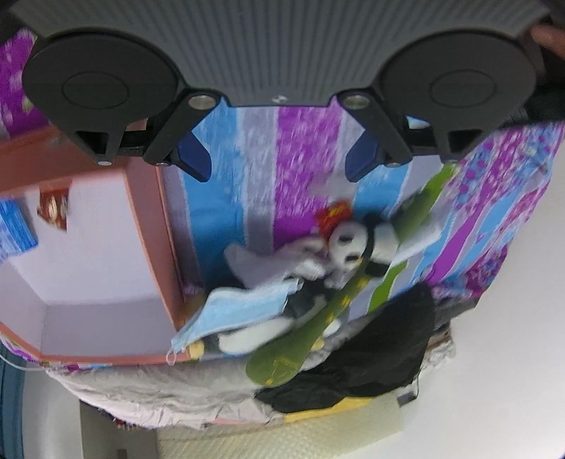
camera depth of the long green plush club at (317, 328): 16.1 inches
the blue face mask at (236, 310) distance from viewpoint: 13.2 inches
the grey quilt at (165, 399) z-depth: 28.9 inches
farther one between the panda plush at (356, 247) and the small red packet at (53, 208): The panda plush
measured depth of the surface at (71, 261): 12.1 inches
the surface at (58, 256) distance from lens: 11.5 inches
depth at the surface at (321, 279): 18.5 inches
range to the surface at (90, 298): 14.8 inches
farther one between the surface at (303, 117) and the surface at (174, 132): The surface at (303, 117)
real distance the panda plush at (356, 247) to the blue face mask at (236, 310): 7.1 inches
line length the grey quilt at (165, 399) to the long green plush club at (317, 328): 27.4 inches
